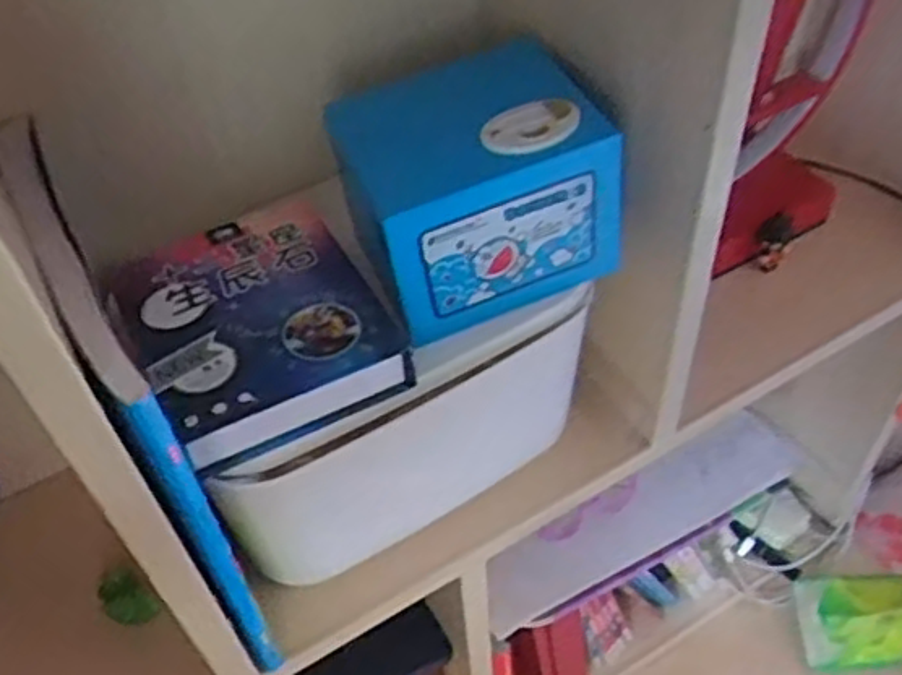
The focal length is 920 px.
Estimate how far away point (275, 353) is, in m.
0.451
